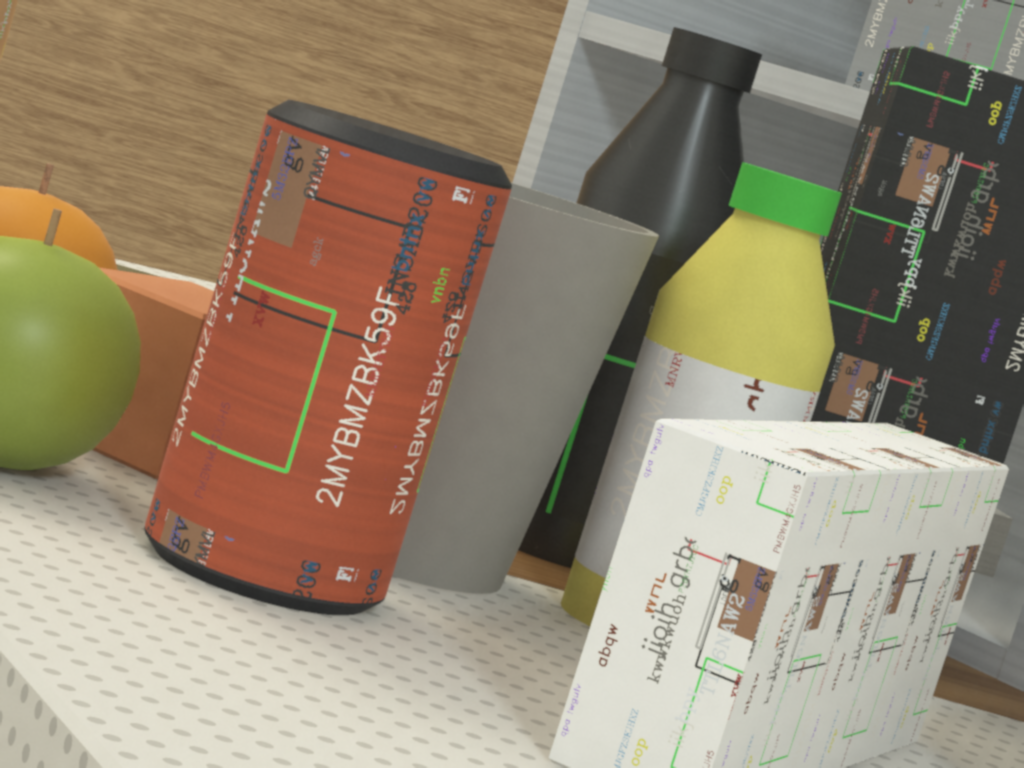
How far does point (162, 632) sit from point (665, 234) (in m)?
0.28

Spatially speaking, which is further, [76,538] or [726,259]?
[726,259]

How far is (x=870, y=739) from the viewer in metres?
0.69

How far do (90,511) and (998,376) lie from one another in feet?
0.96

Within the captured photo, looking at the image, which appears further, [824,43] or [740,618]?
[824,43]

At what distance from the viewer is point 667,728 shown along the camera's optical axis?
0.58m

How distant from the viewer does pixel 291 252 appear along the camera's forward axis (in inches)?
25.70

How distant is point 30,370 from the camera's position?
695 millimetres

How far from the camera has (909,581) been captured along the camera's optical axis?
675mm

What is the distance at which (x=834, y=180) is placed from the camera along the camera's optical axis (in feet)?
3.88

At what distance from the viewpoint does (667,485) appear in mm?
586

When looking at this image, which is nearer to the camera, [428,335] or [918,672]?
[428,335]

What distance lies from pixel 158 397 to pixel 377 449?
13.3 cm

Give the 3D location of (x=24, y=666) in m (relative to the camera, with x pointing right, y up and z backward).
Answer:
(-0.102, -0.059, -0.547)

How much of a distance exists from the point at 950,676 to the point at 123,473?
0.28 meters

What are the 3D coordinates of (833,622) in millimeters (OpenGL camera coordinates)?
(77, -57, -626)

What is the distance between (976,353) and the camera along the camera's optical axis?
821 millimetres
